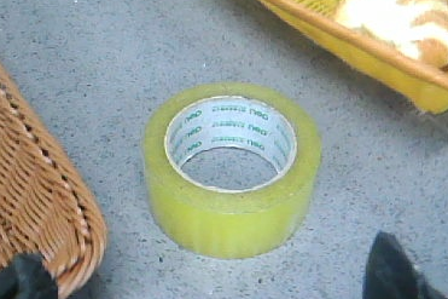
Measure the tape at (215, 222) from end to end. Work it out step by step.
Real size ~ 11.6 cm
Edges: (232, 84), (232, 257)
Size in the image = 257 - 84 = 173 px
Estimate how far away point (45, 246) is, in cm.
33.5
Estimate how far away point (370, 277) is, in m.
0.123
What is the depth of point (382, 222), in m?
0.386
